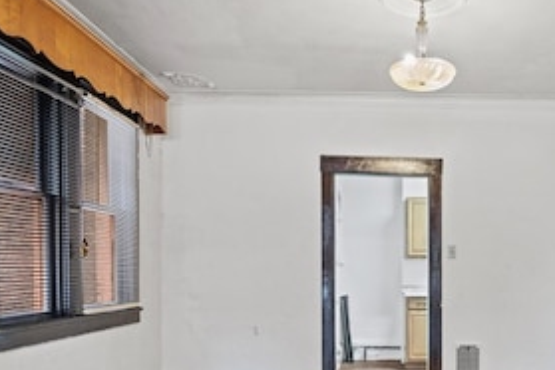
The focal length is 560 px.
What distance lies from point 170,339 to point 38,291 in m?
1.60

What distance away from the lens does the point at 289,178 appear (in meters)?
4.94

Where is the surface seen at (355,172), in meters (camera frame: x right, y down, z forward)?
(0.69, -0.10, 4.87)

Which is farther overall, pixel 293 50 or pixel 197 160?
pixel 197 160

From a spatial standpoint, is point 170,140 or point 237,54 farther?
point 170,140

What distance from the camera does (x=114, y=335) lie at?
13.5 feet

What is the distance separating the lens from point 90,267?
399 centimetres

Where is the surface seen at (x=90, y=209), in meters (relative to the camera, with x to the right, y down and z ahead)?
(-1.18, 0.20, 4.03)

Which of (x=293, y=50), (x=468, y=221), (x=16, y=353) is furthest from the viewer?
(x=468, y=221)

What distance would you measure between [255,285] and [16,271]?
6.56ft

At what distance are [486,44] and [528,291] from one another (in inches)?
86.1

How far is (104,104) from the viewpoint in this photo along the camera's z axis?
427cm

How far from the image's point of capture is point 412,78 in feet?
9.99

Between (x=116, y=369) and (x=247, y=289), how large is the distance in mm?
1226

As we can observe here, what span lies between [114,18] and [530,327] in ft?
12.6

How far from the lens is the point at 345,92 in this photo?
4.81 meters

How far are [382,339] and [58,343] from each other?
4.67m

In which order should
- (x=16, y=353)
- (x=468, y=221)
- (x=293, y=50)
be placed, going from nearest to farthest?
(x=16, y=353) < (x=293, y=50) < (x=468, y=221)

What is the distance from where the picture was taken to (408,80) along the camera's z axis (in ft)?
10.1

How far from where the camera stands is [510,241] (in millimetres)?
4595

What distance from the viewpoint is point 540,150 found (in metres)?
4.67

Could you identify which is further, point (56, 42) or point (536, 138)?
point (536, 138)

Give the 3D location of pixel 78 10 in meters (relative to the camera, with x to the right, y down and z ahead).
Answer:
(-1.07, -0.94, 3.66)
